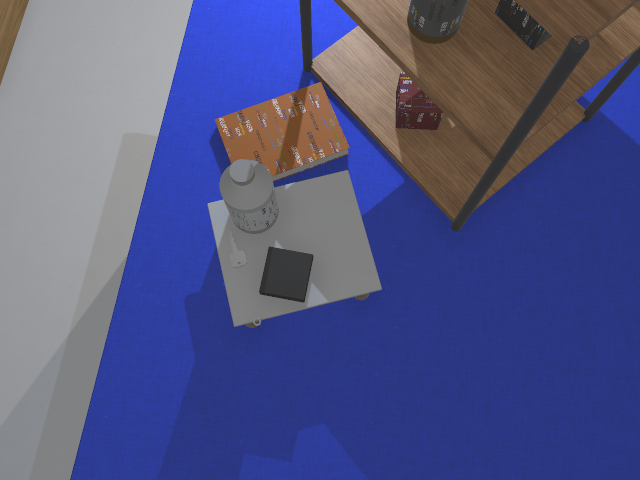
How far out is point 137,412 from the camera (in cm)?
94.8

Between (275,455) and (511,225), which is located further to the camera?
(511,225)

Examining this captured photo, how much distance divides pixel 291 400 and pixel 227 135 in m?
0.43

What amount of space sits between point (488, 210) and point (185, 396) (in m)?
0.55

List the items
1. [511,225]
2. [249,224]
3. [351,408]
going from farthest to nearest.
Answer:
[511,225], [351,408], [249,224]

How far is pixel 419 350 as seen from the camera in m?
0.97

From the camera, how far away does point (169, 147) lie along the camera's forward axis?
1.06m

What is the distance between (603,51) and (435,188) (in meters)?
0.32

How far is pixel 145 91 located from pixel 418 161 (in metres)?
1.36

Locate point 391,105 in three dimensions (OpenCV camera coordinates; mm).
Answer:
(117, -220, 1063)

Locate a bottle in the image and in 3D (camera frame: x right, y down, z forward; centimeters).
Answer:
(249,196), at (-8.9, -5.5, 81.6)

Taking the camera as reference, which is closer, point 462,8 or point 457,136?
point 462,8

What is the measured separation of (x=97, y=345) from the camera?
1.90m

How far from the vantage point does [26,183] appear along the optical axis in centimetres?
204.2

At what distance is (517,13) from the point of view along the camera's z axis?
787mm

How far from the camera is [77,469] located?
3.041 feet

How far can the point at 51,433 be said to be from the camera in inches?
72.31

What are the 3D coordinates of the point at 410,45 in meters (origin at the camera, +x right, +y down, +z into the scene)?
(0.113, -0.243, 0.812)
